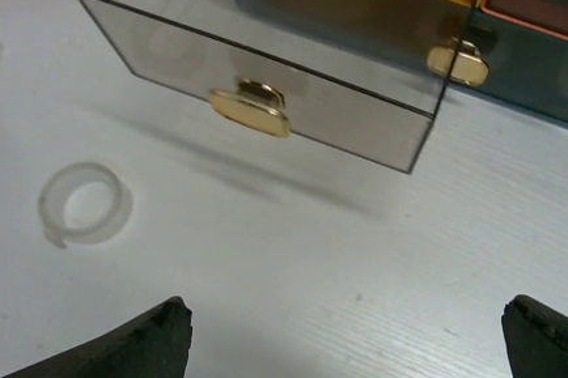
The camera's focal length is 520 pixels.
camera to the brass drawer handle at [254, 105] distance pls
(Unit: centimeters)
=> 22.3 centimeters
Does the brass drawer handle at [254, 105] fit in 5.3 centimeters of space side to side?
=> yep
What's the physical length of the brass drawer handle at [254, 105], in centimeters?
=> 3.5 centimeters
